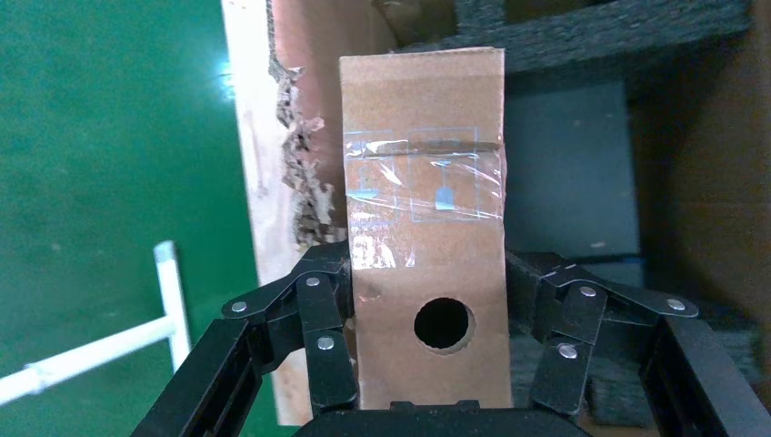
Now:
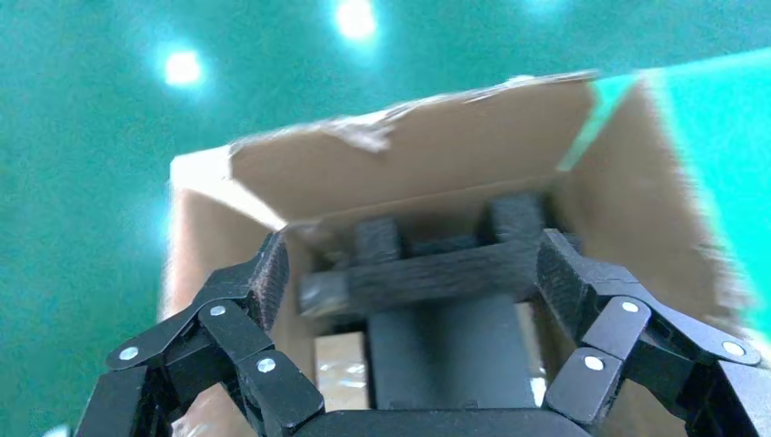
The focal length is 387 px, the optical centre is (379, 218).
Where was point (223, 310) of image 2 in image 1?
on the gripper
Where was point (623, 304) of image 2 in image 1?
on the gripper
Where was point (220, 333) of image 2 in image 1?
on the gripper
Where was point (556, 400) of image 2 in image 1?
on the gripper
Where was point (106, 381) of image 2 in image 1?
on the gripper
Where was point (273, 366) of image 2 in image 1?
on the gripper
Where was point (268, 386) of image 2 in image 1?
on the gripper
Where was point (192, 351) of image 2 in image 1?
on the gripper
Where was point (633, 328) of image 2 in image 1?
on the gripper
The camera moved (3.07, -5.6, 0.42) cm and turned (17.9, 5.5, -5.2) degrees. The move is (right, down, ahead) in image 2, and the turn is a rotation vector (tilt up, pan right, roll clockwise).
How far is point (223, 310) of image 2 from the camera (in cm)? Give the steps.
Match in image 1: it moves with the camera, so can't triangulate
Depth by eye: about 10.8 cm
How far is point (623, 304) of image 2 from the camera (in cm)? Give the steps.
Match in image 1: it moves with the camera, so can't triangulate
Depth by eye: about 10.8 cm
